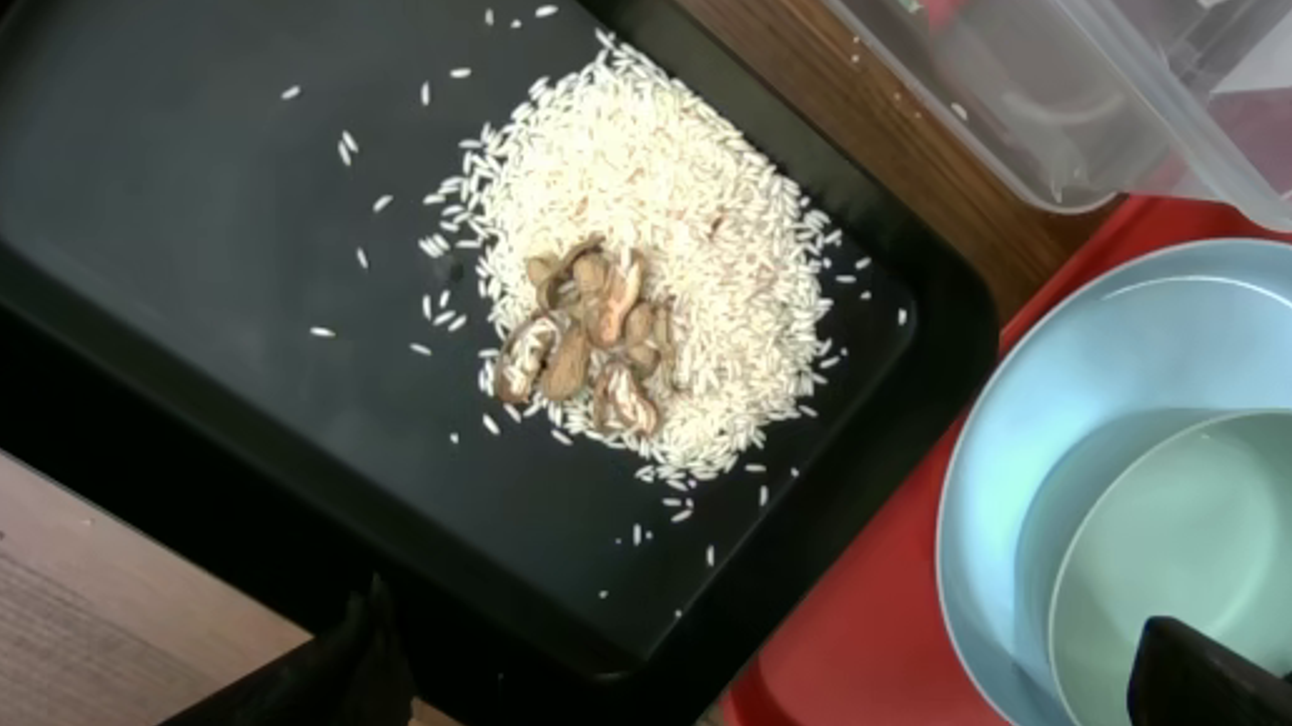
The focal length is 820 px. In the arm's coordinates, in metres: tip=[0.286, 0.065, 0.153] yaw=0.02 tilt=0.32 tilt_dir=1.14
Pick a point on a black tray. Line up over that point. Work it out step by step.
Black tray: at (171, 171)
Spot straight below the gripper: (696, 398)
Error right in the image: about -0.144 m
Error up in the image: about 0.064 m
Image right, in the arm's axes = (cos(yaw), sin(yaw)) = (cos(0.02), sin(0.02)) = (1.000, 0.020)
Image up, in the arm's axes = (-sin(yaw), cos(yaw)) = (-0.020, 1.000)
Move = error right * image right + error up * image up = -0.144 * (1.000, 0.020) + 0.064 * (-0.020, 1.000) = (-0.145, 0.061) m
New position = tip + move = (0.286, 0.065) + (-0.145, 0.061) = (0.141, 0.126) m
Distance to move = sqrt((-0.145)^2 + 0.061^2) = 0.157 m
Lined up already (within 0.02 m)? 0.157 >= 0.02, so no
